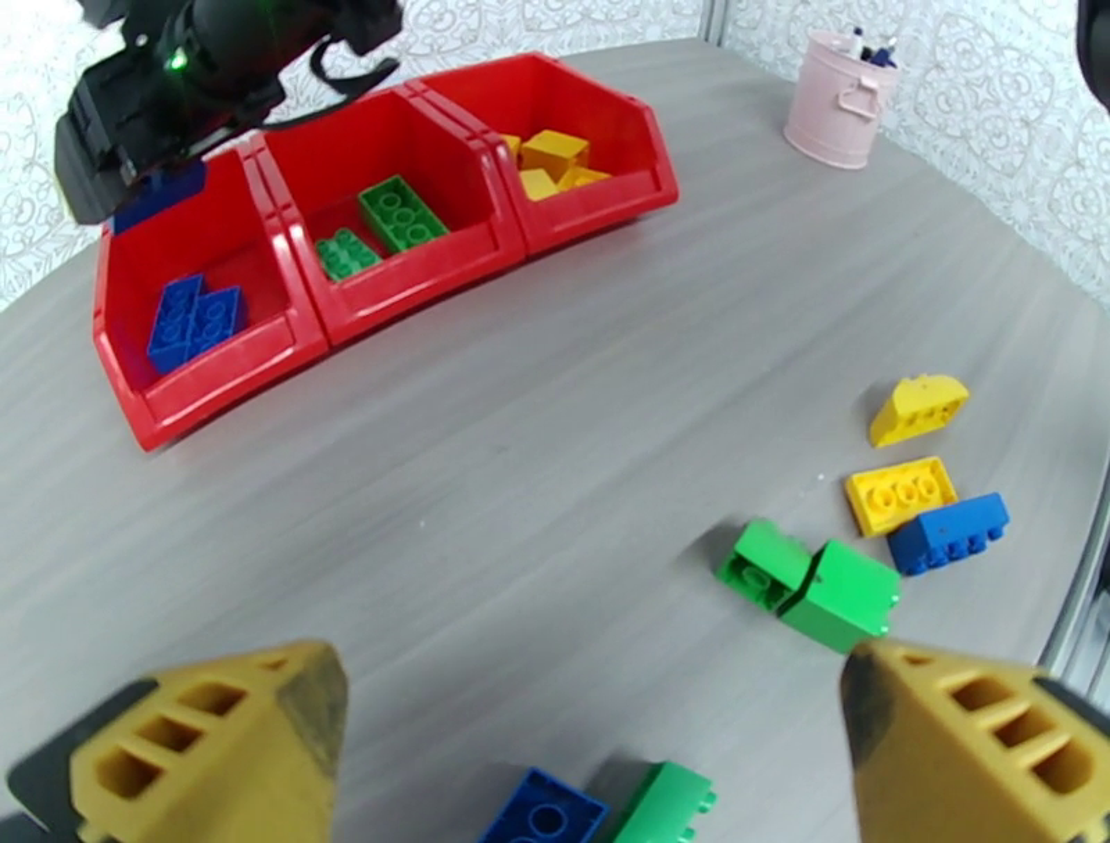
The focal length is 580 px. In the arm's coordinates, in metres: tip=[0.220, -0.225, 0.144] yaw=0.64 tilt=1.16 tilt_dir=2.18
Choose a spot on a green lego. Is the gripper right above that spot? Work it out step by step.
Green lego: at (669, 802)
Spot straight below the gripper: (560, 750)
Offset right in the picture ≈ 0.037 m
Offset up in the picture ≈ -0.024 m
Picture right, in the arm's axes = (cos(yaw), sin(yaw)) = (cos(0.64), sin(0.64)) = (0.802, 0.597)
Picture up, in the arm's axes = (-sin(yaw), cos(yaw)) = (-0.597, 0.802)
Move = offset right × picture right + offset up × picture up = 0.037 × (0.802, 0.597) + (-0.024) × (-0.597, 0.802) = (0.044, 0.003) m
Goal = tip + move = (0.220, -0.225) + (0.044, 0.003) = (0.264, -0.222) m
Length of the move = √(0.044² + 0.003²) = 0.044 m
Lined up (within 0.02 m)? 0.044 ≥ 0.02, so no
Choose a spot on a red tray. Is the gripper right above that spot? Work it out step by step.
Red tray: at (416, 290)
Spot straight below the gripper: (560, 750)
Offset right in the picture ≈ -0.082 m
Offset up in the picture ≈ 0.213 m
Picture right, in the arm's axes = (cos(yaw), sin(yaw)) = (cos(0.64), sin(0.64)) = (0.802, 0.597)
Picture up, in the arm's axes = (-sin(yaw), cos(yaw)) = (-0.597, 0.802)
Move = offset right × picture right + offset up × picture up = -0.082 × (0.802, 0.597) + 0.213 × (-0.597, 0.802) = (-0.193, 0.122) m
Goal = tip + move = (0.220, -0.225) + (-0.193, 0.122) = (0.027, -0.103) m
Length of the move = √((-0.193)² + 0.122²) = 0.228 m
Lined up (within 0.02 m)? 0.228 ≥ 0.02, so no
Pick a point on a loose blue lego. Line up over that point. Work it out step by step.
Loose blue lego: at (545, 813)
Spot straight below the gripper: (560, 750)
Offset right in the picture ≈ -0.005 m
Offset up in the picture ≈ -0.027 m
Picture right, in the arm's axes = (cos(yaw), sin(yaw)) = (cos(0.64), sin(0.64)) = (0.802, 0.597)
Picture up, in the arm's axes = (-sin(yaw), cos(yaw)) = (-0.597, 0.802)
Move = offset right × picture right + offset up × picture up = -0.005 × (0.802, 0.597) + (-0.027) × (-0.597, 0.802) = (0.012, -0.025) m
Goal = tip + move = (0.220, -0.225) + (0.012, -0.025) = (0.232, -0.250) m
Length of the move = √(0.012² + (-0.025)²) = 0.028 m
Already lined up (within 0.02 m)? 0.028 ≥ 0.02, so no
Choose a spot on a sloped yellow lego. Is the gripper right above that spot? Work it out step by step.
Sloped yellow lego: at (919, 409)
Spot straight below the gripper: (560, 750)
Offset right in the picture ≈ 0.187 m
Offset up in the picture ≈ 0.151 m
Picture right, in the arm's axes = (cos(yaw), sin(yaw)) = (cos(0.64), sin(0.64)) = (0.802, 0.597)
Picture up, in the arm's axes = (-sin(yaw), cos(yaw)) = (-0.597, 0.802)
Move = offset right × picture right + offset up × picture up = 0.187 × (0.802, 0.597) + 0.151 × (-0.597, 0.802) = (0.060, 0.233) m
Goal = tip + move = (0.220, -0.225) + (0.060, 0.233) = (0.280, 0.008) m
Length of the move = √(0.060² + 0.233²) = 0.241 m
Lined up (within 0.02 m)? 0.241 ≥ 0.02, so no
